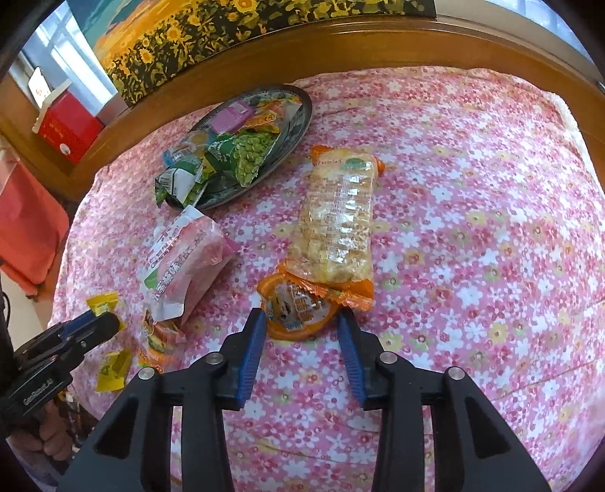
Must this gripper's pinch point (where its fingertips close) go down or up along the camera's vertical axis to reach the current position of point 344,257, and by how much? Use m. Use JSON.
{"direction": "up", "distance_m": 0.035}

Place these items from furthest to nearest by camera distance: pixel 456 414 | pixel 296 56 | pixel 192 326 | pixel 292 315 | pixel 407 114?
pixel 296 56 > pixel 407 114 > pixel 192 326 > pixel 292 315 > pixel 456 414

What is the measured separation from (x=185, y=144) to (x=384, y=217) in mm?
226

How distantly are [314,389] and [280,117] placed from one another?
7.91 inches

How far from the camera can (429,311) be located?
104 mm

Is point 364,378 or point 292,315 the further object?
point 292,315

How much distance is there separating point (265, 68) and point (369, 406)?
30.4cm

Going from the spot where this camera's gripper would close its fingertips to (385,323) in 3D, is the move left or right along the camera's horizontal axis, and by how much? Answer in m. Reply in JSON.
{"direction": "right", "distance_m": 0.041}

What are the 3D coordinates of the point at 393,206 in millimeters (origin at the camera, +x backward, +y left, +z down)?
(-134, -56, -29)

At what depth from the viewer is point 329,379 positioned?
10.8 centimetres

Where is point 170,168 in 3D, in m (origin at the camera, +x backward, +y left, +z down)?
(-0.174, 0.119, -0.076)

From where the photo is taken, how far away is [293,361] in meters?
0.12

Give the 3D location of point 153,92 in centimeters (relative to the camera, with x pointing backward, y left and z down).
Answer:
(-24.4, 23.6, -25.6)

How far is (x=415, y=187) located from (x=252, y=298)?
12.5 centimetres

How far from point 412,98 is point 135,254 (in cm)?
31.4

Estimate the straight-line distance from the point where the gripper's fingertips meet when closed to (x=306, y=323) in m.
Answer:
0.01

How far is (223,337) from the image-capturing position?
133 millimetres

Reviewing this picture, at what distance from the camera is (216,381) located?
0.224 ft

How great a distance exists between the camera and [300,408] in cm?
10.2

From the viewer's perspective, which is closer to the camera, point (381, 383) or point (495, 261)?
point (381, 383)

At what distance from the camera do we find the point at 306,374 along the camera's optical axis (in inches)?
4.42

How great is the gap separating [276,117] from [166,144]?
19.5 centimetres

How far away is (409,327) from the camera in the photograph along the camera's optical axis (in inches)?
4.14

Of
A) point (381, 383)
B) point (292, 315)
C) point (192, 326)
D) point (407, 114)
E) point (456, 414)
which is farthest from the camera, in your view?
point (407, 114)

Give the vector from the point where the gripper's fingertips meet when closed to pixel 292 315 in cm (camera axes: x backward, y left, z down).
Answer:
(1.2, 0.6, -0.4)

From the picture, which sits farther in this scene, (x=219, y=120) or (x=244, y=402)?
(x=219, y=120)

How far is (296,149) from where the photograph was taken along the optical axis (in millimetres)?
183
